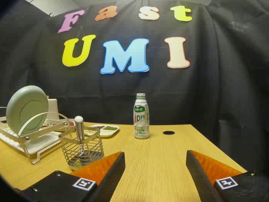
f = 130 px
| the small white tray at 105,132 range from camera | 21 inches. |
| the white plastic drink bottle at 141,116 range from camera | 19 inches. |
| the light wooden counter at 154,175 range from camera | 8 inches. |
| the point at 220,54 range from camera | 27 inches. |
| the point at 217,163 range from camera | 4 inches. |
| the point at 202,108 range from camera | 30 inches. |
